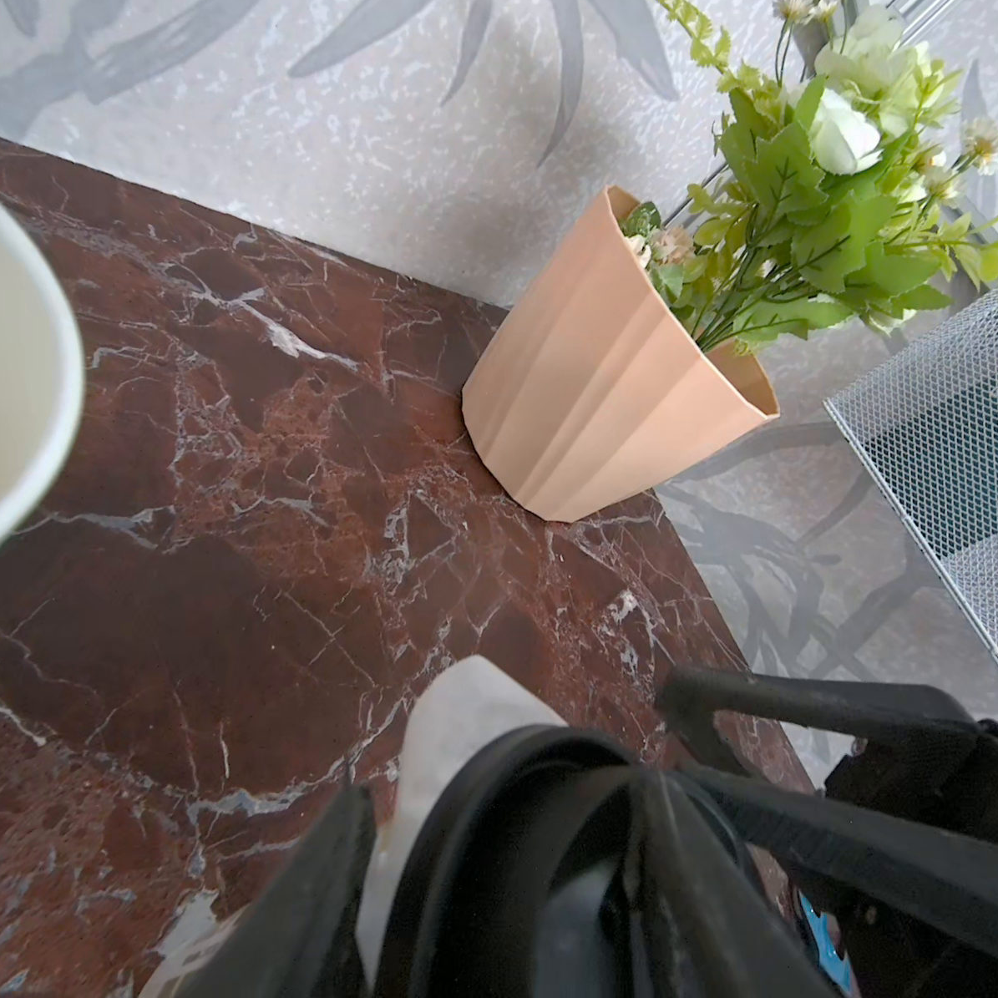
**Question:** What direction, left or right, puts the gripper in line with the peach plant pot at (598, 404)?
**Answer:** right

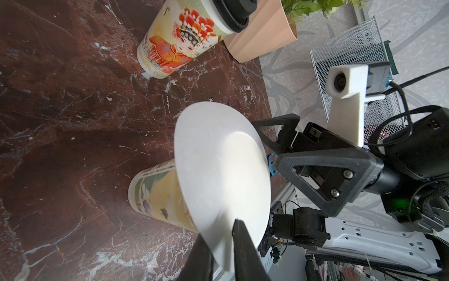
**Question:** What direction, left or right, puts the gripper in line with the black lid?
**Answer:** right

